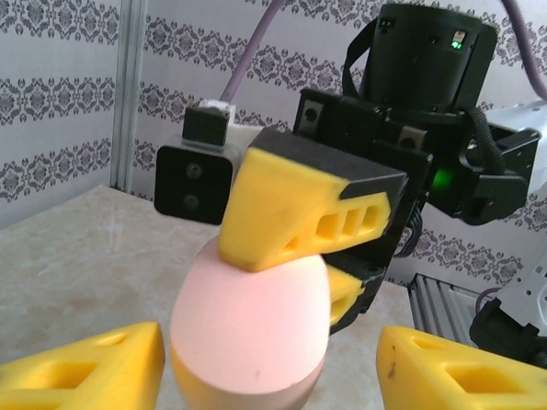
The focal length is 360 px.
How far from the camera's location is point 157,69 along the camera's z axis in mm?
781

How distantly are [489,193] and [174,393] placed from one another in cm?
37.1

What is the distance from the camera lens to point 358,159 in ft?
0.402

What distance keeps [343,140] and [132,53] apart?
2.453 feet

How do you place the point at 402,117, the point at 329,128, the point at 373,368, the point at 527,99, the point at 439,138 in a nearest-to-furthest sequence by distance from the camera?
the point at 329,128, the point at 402,117, the point at 439,138, the point at 373,368, the point at 527,99

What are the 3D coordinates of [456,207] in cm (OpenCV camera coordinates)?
(11.9, 0.2, 23.6)

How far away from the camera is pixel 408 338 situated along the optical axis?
0.083 metres

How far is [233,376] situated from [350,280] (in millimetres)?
83

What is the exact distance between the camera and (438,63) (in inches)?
7.68

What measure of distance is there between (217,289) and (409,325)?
61.1 cm

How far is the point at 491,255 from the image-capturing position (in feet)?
2.446

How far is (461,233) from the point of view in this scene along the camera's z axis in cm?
74.4

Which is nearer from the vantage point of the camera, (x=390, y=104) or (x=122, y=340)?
(x=122, y=340)

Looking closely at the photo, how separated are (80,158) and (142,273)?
0.328 meters

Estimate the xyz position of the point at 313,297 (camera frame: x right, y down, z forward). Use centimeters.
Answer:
(1.0, 2.4, 9.5)

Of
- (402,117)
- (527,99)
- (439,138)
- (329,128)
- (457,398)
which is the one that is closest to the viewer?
(457,398)

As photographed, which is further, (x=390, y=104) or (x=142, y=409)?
(x=390, y=104)

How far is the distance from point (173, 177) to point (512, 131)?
0.239m

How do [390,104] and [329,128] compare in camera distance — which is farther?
[390,104]

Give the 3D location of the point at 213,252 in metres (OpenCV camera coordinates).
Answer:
(-0.017, 0.014, 0.105)

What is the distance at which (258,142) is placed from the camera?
0.114 m

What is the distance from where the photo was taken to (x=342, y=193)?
10.5cm

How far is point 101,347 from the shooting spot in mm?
74
